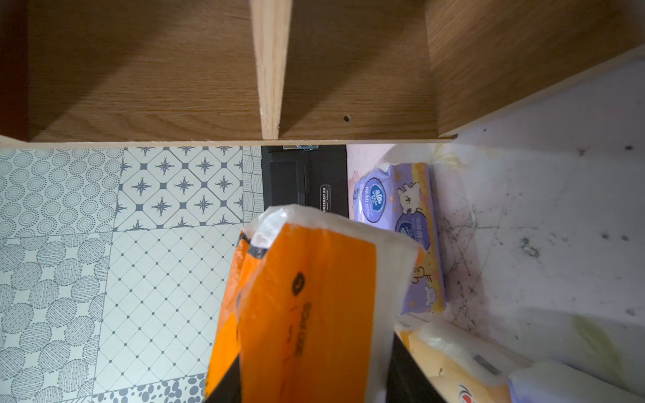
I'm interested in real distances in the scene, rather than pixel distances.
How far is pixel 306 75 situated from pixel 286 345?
0.171 m

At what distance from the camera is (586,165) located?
0.406ft

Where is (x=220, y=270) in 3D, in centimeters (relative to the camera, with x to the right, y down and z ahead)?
(-28.2, 19.4, 64.2)

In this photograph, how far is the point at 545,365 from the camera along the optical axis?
0.135 m

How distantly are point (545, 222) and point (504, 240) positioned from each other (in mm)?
31

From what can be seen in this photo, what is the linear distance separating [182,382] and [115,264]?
1.092 ft

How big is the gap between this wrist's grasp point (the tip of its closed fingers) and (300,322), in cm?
3.7

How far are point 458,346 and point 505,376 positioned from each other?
3.7 centimetres

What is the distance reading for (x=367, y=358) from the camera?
6.5 centimetres

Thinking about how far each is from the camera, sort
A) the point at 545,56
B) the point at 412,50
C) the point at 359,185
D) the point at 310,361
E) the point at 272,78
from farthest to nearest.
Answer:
1. the point at 359,185
2. the point at 412,50
3. the point at 545,56
4. the point at 272,78
5. the point at 310,361

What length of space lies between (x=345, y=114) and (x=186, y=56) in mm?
122

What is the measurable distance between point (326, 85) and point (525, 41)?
12.4 centimetres

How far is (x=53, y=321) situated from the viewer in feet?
1.767

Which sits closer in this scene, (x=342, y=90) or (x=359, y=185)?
(x=342, y=90)

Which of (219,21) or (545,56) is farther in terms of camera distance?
(219,21)

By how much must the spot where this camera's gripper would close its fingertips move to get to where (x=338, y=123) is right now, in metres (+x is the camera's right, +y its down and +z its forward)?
(0.015, -0.106, 0.085)

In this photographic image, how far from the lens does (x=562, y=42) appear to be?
0.374 feet

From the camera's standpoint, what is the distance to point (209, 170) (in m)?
0.708

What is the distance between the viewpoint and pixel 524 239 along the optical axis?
15.6cm

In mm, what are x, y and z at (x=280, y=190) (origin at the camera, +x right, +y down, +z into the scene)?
(-79, -13, 459)

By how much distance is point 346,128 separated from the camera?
0.182 meters

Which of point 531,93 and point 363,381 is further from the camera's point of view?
point 531,93

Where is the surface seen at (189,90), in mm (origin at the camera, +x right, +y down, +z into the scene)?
(-92, -70, 160)

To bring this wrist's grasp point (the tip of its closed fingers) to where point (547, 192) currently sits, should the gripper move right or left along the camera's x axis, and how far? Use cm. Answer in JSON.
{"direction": "right", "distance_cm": 14.3}

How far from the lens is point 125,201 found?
637 mm

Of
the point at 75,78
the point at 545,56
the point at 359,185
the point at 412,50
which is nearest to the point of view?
the point at 545,56

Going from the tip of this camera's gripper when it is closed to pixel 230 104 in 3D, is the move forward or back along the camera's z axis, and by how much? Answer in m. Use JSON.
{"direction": "forward", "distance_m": 0.070}
